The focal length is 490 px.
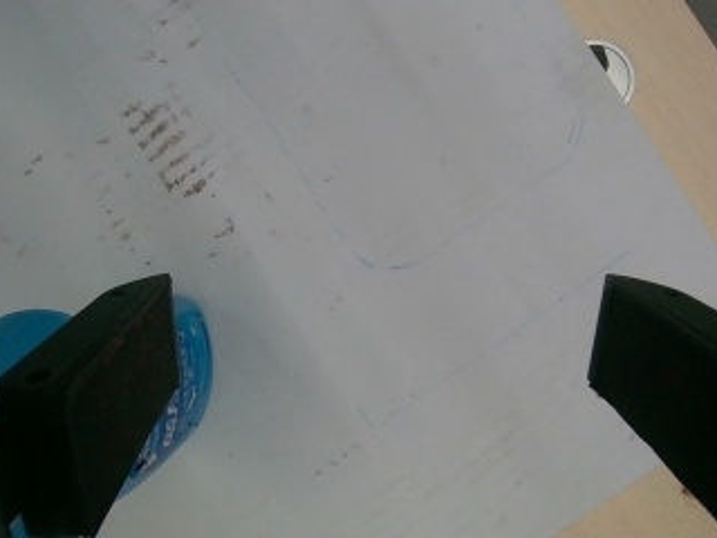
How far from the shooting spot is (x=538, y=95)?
1.058ft

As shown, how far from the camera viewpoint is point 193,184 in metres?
0.309

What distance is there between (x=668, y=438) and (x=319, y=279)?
0.244 metres

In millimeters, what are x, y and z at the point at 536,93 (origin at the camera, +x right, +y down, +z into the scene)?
(116, -115, 322)

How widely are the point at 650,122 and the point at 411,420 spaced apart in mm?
260

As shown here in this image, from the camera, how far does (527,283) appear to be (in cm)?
32.0

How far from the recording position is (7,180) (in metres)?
0.303

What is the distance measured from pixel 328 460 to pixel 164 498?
107mm

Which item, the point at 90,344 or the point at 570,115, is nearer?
the point at 90,344

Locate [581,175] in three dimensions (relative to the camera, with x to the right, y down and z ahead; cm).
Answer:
(14.5, -6.1, 32.3)

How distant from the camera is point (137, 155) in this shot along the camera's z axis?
0.307 meters

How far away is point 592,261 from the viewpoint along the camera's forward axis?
0.323 meters

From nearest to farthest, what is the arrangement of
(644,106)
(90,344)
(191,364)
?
(90,344), (191,364), (644,106)

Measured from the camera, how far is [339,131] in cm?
31.5

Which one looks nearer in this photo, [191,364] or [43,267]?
[191,364]

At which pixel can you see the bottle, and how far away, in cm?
[191, 362], 26.6 cm

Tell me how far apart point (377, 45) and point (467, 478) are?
28.6 centimetres

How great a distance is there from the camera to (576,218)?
0.323 metres
